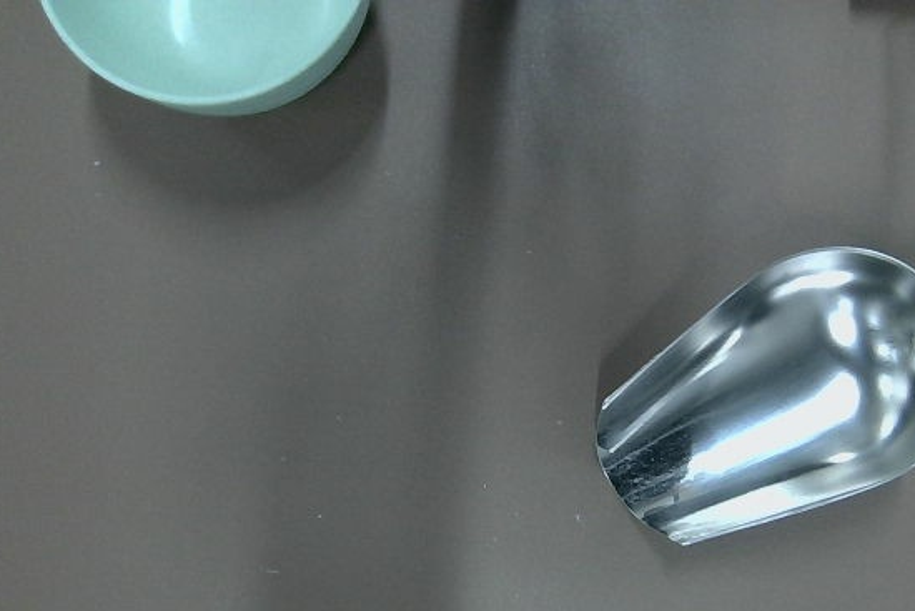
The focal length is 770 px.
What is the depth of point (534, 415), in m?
0.342
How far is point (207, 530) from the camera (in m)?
0.341
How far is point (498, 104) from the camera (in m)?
0.345
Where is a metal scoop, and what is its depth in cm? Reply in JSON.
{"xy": [814, 387], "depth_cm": 31.9}
